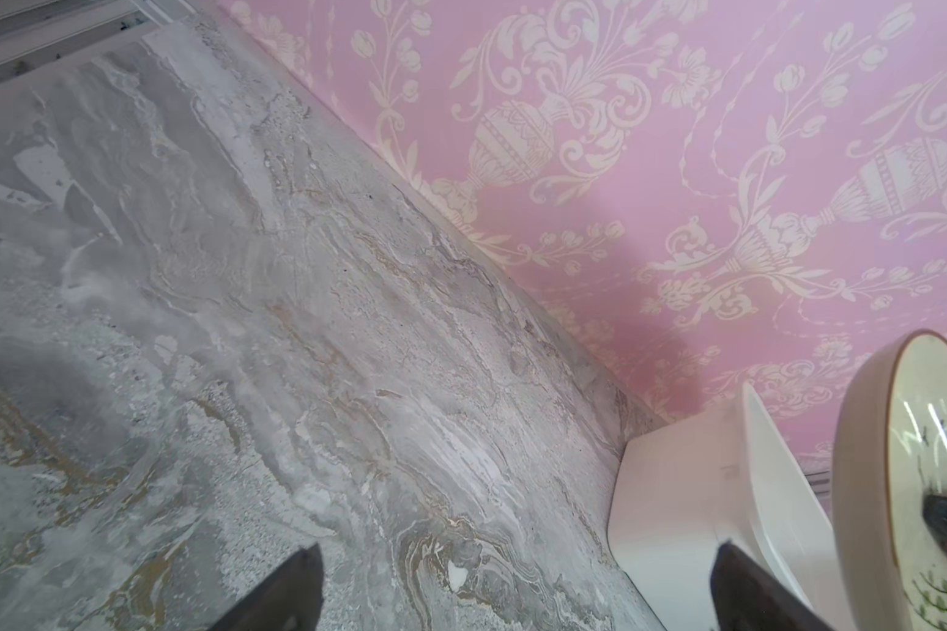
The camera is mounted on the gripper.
How much reach is still needed along the approach axis to get level with the cream plate at <915, 439>? I need it in centimeters. Leave out the unit.
12.3
The cream plate at <915, 439>, left of the hand or right of it?
right
